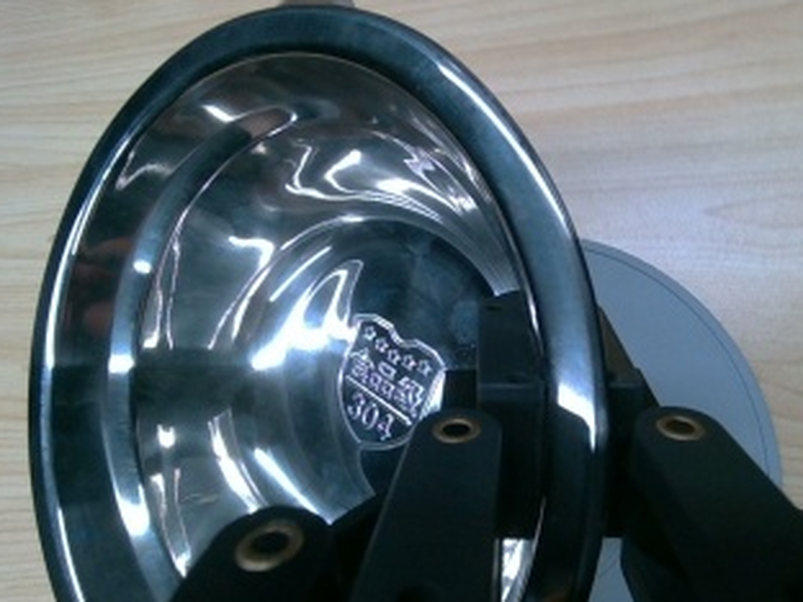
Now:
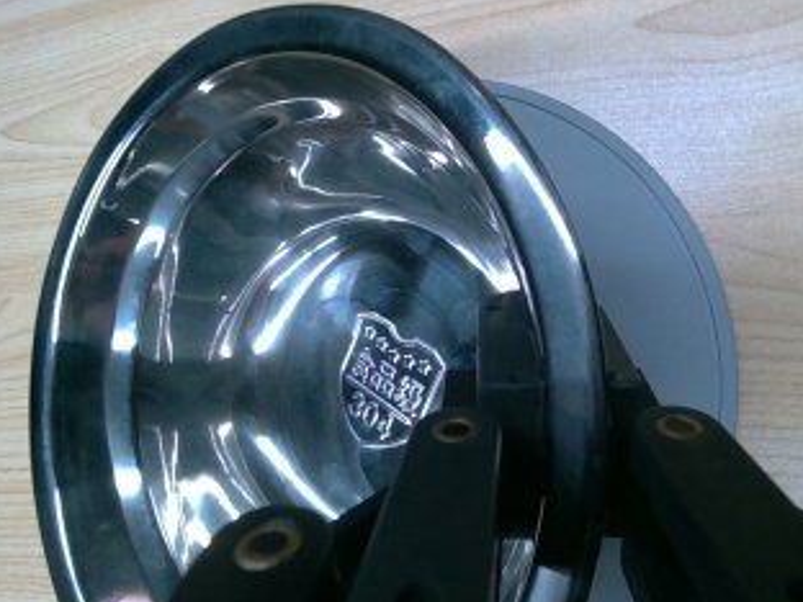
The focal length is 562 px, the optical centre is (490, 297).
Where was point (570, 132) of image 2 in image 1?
[655, 288]
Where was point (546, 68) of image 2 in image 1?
[636, 236]
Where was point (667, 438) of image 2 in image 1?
on the gripper
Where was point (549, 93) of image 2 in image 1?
[637, 255]
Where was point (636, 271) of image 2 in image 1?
[704, 400]
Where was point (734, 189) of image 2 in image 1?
[779, 343]
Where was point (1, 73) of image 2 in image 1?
hidden
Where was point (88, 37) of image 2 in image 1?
hidden
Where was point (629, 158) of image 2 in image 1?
[700, 313]
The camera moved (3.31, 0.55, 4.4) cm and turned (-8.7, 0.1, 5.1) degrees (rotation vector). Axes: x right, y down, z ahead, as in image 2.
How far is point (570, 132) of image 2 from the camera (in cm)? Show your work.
Same point in image 1: (655, 288)
Lens distortion: small
With the camera's turn undone = (655, 288) rotated by (8.7, -0.1, -5.1) degrees = (651, 187)
Disparity in x = 651 - 570 = 81 px
Pixels from centre = 651 - 490 = 161 px
Depth = (focal length * move right - pixels from centre * move ahead) / disparity = (562 * 3.31 - 161 * 4.4) / 81 = (1860.22 - 708.4) / 81 = 1151.82 / 81 = 14.2 cm
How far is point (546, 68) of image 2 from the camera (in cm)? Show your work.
Same point in image 1: (636, 236)
Lens distortion: small
With the camera's turn undone = (636, 236) rotated by (8.7, -0.1, -5.1) degrees = (629, 134)
Disparity in x = 629 - 546 = 83 px
Pixels from centre = 629 - 490 = 139 px
Depth = (focal length * move right - pixels from centre * move ahead) / disparity = (562 * 3.31 - 139 * 4.4) / 83 = (1860.22 - 611.6) / 83 = 1248.62 / 83 = 15.0 cm
